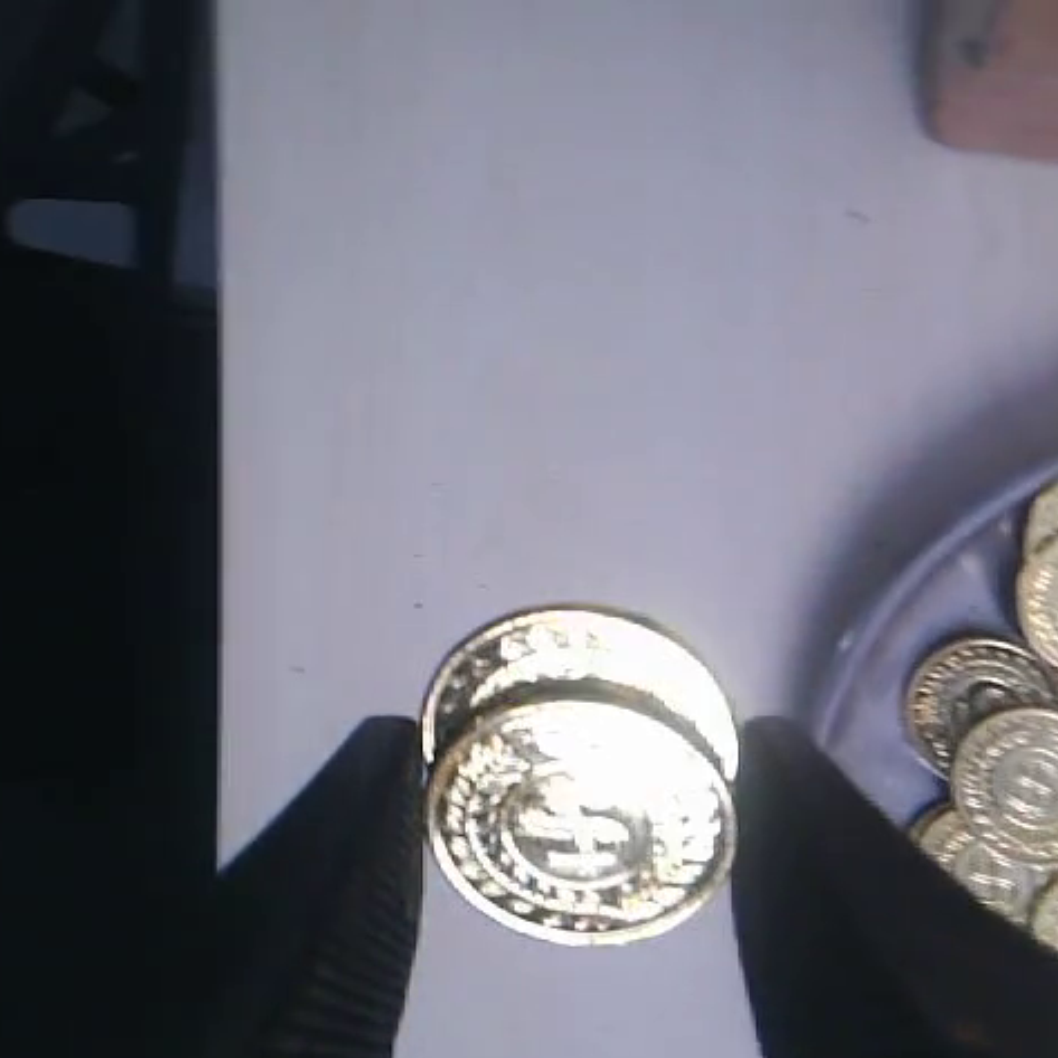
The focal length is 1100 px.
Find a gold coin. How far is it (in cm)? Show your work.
Location: (580, 830)
Endpoints: (428, 823), (734, 823)
Size in pixels = 734 - 428 = 306 px
True size ~ 3.2 cm
Depth = focal length * true size / size in pixels = 1100 * 3.2 / 306 = 11.5 cm
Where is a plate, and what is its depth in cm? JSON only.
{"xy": [877, 649], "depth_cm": 24.9}
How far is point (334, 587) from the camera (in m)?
0.28
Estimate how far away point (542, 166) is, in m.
0.27
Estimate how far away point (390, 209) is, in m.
0.28
